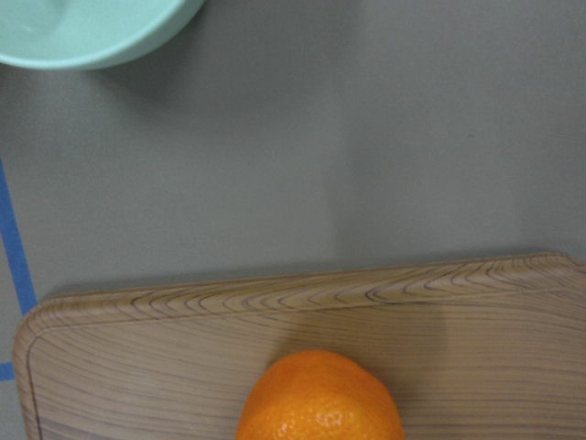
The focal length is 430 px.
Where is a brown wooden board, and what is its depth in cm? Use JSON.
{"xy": [474, 344], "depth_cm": 19.9}
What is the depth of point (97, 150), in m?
0.214
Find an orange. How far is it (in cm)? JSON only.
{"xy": [314, 394], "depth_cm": 16.6}
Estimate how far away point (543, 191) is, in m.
0.203
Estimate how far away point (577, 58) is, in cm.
19.6
